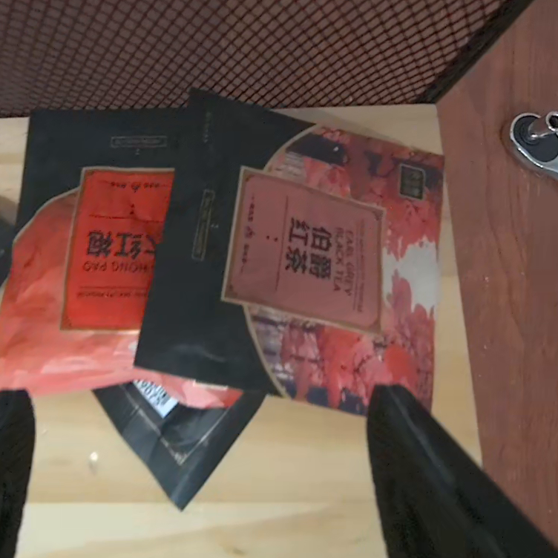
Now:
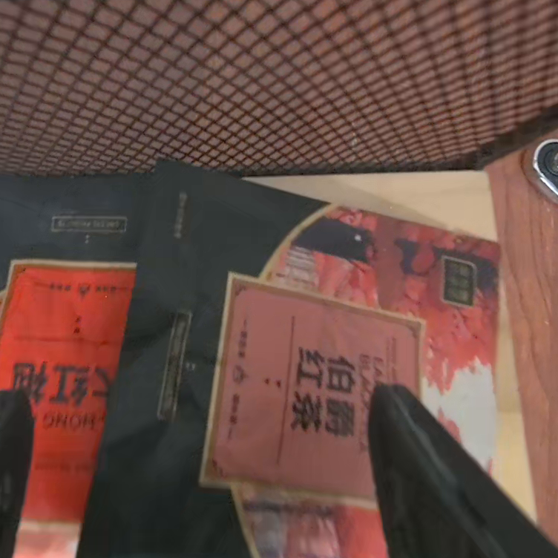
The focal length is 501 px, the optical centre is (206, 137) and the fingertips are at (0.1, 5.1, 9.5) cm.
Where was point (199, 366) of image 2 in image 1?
[220, 226]
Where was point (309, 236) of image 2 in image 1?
[299, 145]
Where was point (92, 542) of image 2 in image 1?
[146, 339]
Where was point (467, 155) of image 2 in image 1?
[420, 93]
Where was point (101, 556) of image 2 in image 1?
[152, 347]
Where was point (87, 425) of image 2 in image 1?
[142, 270]
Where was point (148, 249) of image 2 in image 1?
[183, 152]
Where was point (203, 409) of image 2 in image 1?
[223, 253]
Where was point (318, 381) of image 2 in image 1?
[305, 240]
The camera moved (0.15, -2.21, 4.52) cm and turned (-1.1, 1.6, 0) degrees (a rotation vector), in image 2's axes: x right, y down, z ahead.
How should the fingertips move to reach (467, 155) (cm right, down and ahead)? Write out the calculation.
Match in image 1: (420, 93)
Lens distortion: small
Corrected for the turn = (420, 93) rotated by (1.1, -1.6, 0) degrees = (404, 84)
Disparity in y = 84 - 155 = -71 px
Pixels from centre = 84 - 137 = -53 px
Depth = (focal length * move down - pixels from centre * move ahead) / disparity = (501 * (-2.21) - (-53) * 4.52) / (-71) = (-1107.21 - (-239.56)) / (-71) = -867.65 / (-71) = 12.2 cm
Right of the camera = (x - centre x) * depth / focal length = (467 - 206) * 12.2 / 501 = 6.4 cm
Down from the camera = (y - centre y) * depth / focal length = (155 - 137) * 12.2 / 501 = 0.4 cm
Offset = (right, down, depth) - fingertips = (6.4, 0.4, 12.2) - (0.1, 5.1, 9.5) = (6.3, -4.7, 2.7) cm
Would the fingertips close on that exact spot? no
